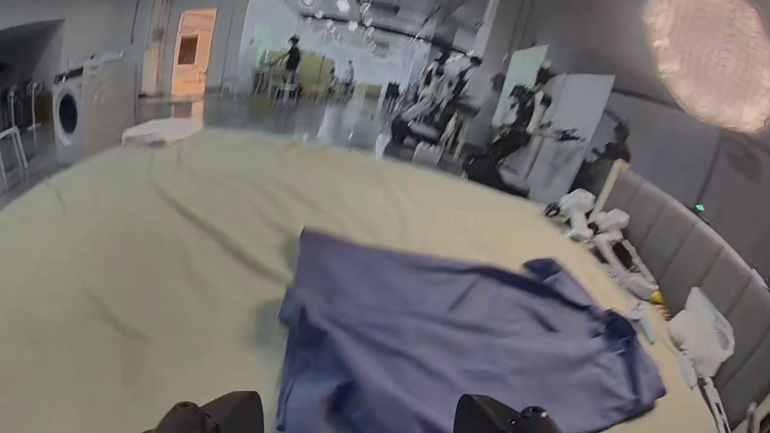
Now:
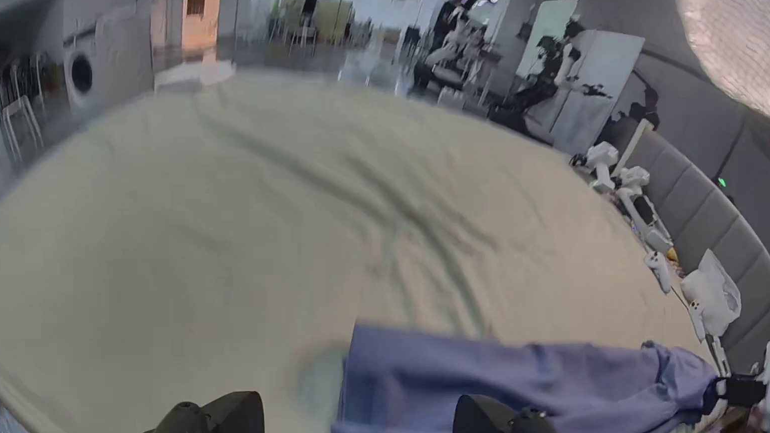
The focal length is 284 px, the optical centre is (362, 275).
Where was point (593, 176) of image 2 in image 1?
[568, 225]
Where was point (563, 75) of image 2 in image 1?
[536, 123]
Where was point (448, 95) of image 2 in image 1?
[424, 149]
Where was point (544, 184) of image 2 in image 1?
[514, 242]
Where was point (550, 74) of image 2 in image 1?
[523, 123]
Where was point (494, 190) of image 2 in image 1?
[454, 256]
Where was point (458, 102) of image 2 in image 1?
[434, 156]
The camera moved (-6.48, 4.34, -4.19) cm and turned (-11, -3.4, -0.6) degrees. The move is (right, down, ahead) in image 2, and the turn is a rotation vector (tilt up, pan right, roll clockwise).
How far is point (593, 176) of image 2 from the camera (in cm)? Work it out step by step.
Same point in image 1: (568, 225)
Lens distortion: too large to triangulate
Depth ≈ 82.2 cm
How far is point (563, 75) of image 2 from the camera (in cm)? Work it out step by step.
Same point in image 1: (536, 123)
Lens distortion: too large to triangulate
Depth ≈ 167.5 cm
